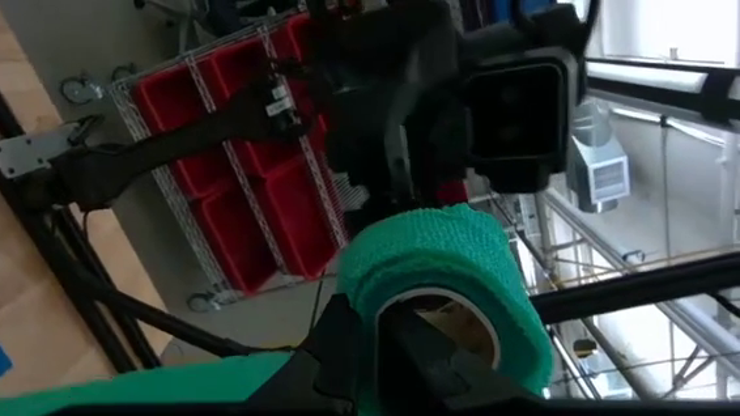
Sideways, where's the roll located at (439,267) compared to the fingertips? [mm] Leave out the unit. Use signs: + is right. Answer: 16
